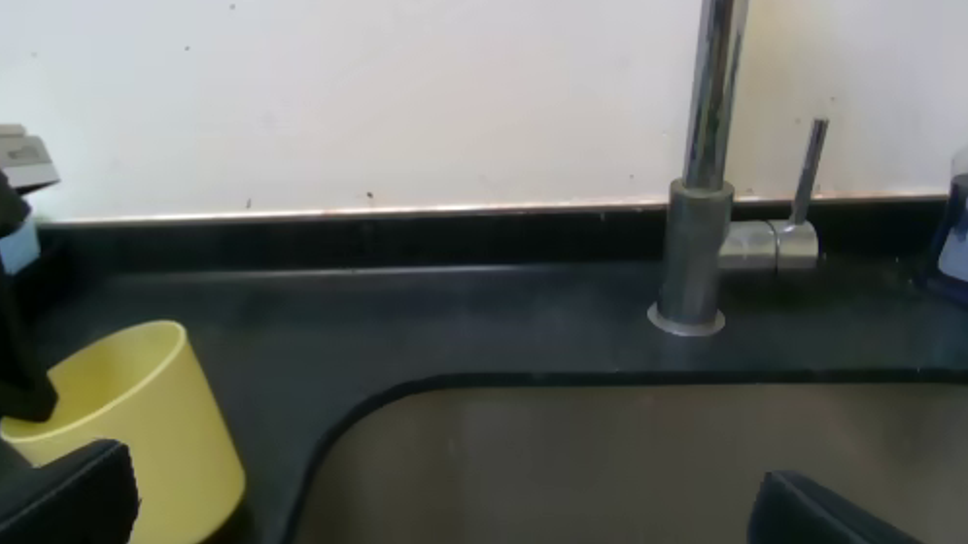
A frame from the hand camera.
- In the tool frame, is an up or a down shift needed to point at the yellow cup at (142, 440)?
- down
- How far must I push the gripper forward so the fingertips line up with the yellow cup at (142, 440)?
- around 4.3 in
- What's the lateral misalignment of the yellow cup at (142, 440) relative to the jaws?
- left 4.6 in
